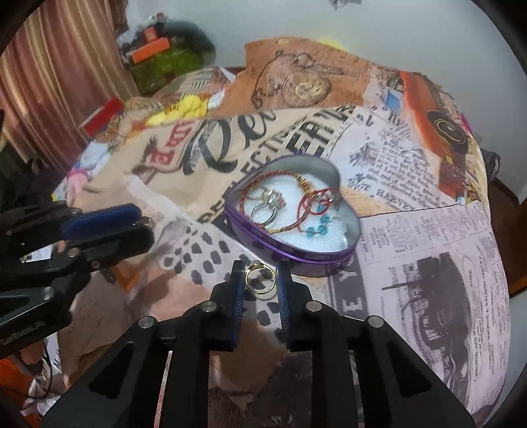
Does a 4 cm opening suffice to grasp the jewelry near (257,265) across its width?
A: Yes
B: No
A: Yes
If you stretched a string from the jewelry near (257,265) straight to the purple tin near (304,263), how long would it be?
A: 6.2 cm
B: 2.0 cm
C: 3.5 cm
C: 3.5 cm
